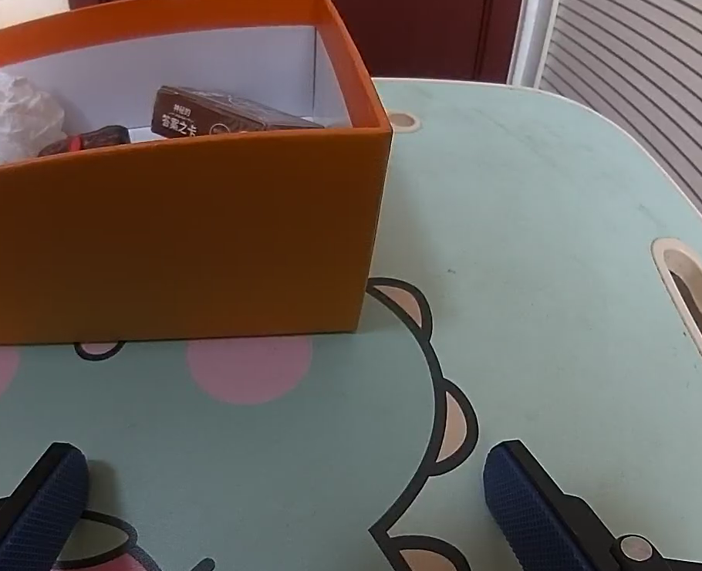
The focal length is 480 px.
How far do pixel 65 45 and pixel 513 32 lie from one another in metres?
0.82

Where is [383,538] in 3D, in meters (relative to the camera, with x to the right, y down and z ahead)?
(0.009, 0.059, 0.100)

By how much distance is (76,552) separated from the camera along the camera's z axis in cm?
8.6

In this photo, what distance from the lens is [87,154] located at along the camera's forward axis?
0.08 meters

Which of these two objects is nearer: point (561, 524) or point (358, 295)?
point (561, 524)

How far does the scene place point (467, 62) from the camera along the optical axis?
80.9cm

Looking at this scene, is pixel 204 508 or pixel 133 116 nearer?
pixel 204 508

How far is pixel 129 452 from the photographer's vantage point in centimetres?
10.7

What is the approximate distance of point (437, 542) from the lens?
0.10 meters

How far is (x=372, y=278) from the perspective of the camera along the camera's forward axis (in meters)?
0.16

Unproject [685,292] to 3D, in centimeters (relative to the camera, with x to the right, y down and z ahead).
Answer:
(15.0, 0.1, 17.3)

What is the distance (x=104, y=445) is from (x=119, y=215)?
0.202ft

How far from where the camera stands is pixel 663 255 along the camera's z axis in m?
0.19

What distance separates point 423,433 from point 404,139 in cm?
14.7

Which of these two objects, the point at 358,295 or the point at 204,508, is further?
the point at 358,295

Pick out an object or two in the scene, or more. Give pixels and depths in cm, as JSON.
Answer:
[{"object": "mint-green cartoon-printed bench", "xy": [555, 265], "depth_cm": 17.1}, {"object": "brown packet", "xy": [215, 114], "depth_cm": 15.5}, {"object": "orange cardboard box", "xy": [99, 249], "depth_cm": 9.6}]

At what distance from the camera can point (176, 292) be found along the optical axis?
4.42 inches

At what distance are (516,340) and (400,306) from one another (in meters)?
0.04
